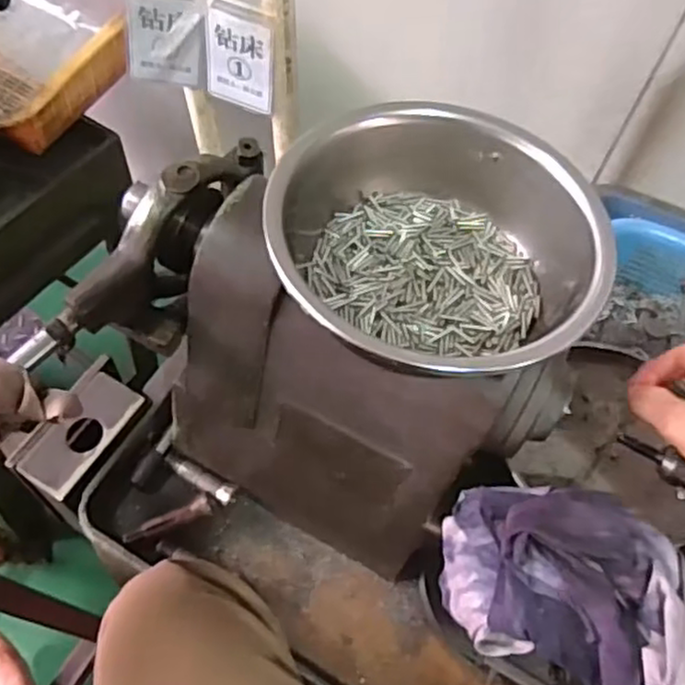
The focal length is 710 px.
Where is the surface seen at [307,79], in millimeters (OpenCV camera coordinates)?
(-44, -323, 850)

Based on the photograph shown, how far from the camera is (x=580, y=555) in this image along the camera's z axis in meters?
0.392

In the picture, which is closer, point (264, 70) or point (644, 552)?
point (644, 552)

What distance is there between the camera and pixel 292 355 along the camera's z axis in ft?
1.513

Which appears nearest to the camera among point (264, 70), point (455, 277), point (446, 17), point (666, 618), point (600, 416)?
point (666, 618)

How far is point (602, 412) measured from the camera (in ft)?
1.711

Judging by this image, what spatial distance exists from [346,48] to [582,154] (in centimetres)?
29.7

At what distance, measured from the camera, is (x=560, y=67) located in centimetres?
74.5

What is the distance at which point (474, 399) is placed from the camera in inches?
16.57

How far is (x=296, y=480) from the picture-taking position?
0.569 meters

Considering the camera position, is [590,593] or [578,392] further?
[578,392]

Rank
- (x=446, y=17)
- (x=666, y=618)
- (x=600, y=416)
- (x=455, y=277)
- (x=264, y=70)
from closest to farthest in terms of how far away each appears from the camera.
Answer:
1. (x=666, y=618)
2. (x=455, y=277)
3. (x=600, y=416)
4. (x=264, y=70)
5. (x=446, y=17)

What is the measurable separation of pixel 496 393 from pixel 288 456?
193mm

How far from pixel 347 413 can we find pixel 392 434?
3.2 cm

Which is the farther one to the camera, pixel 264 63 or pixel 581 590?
pixel 264 63

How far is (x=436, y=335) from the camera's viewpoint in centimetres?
40.1

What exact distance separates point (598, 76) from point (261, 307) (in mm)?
507

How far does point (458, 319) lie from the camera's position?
16.03 inches

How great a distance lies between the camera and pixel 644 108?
0.751m

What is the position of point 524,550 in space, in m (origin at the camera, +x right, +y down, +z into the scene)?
(0.097, 0.111, 0.396)

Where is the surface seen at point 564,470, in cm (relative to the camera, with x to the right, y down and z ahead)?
(15.0, 8.6, 49.8)

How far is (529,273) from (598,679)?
8.62 inches

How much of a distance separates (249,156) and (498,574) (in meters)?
0.318
